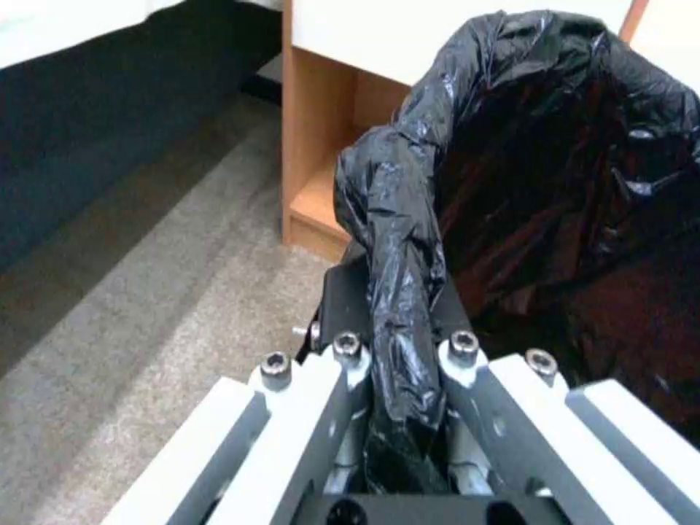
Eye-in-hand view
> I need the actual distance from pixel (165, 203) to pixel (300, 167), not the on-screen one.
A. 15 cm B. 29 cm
B
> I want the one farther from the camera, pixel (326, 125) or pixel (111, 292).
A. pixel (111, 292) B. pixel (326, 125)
B
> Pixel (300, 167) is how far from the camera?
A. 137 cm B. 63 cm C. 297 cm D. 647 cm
B
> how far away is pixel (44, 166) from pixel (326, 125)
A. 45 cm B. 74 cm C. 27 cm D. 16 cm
A
